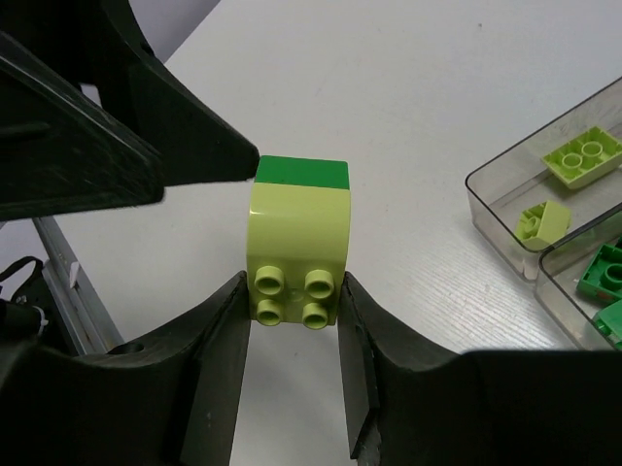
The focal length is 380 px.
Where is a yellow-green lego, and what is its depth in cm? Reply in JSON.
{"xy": [298, 216], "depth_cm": 11.7}
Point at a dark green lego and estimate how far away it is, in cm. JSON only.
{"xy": [601, 281], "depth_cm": 25.5}
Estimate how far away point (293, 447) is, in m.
0.311
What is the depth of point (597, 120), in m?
0.292
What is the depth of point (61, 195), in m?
0.107
